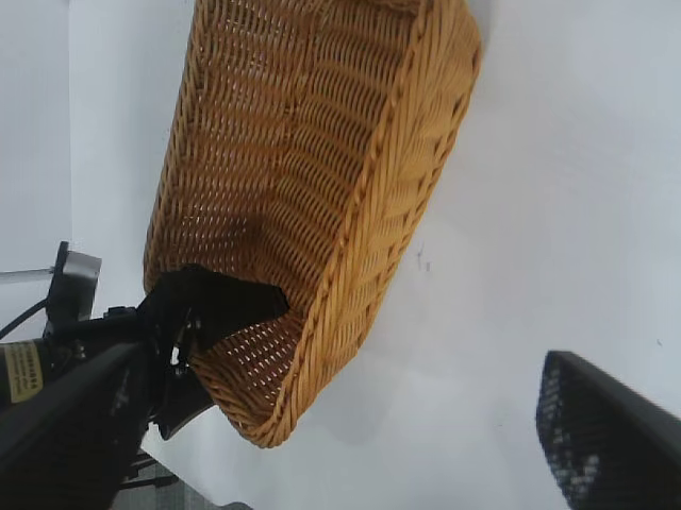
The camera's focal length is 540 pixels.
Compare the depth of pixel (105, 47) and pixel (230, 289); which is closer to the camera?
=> Pixel (230, 289).
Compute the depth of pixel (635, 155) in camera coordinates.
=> 9.5 inches.
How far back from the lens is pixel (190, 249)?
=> 15.7 inches.
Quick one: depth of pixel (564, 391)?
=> 4.4 inches.
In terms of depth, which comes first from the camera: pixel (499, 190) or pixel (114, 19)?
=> Pixel (499, 190).
